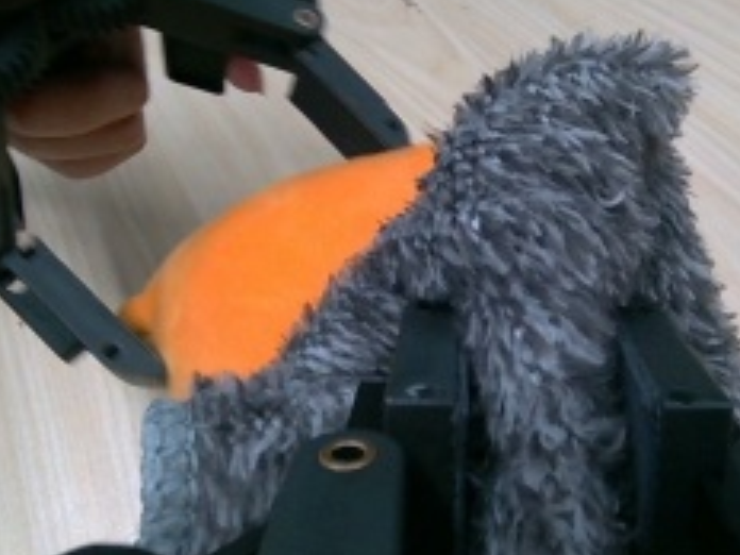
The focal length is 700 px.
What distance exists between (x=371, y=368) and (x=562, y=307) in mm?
27

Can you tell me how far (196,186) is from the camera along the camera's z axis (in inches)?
12.16

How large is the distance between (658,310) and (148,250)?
0.24 m

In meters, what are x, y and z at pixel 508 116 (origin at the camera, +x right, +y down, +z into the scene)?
(0.018, -0.021, 0.089)

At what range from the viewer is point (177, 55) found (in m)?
0.20

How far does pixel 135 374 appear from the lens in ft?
0.50

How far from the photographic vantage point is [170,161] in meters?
0.32

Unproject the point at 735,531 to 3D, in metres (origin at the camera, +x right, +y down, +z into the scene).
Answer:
(0.033, 0.023, 0.058)

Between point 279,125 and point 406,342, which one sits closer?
point 406,342

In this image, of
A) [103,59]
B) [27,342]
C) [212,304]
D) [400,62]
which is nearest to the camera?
[212,304]

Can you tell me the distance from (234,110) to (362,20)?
0.10 metres

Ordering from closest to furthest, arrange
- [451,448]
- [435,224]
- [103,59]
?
1. [451,448]
2. [435,224]
3. [103,59]

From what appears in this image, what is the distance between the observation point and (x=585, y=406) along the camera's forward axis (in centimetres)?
7.7

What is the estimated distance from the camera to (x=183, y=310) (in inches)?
5.40

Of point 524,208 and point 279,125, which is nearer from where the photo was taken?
point 524,208

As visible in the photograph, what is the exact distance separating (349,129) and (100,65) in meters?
0.07

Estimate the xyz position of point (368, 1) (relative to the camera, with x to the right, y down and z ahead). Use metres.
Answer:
(0.001, -0.157, 0.401)

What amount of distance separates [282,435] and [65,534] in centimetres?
15.2

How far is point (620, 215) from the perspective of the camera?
0.280ft

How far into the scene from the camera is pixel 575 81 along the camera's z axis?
0.09 meters

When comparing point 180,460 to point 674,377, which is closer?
point 674,377

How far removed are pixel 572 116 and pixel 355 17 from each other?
32.9 centimetres

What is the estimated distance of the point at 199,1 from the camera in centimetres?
17.6
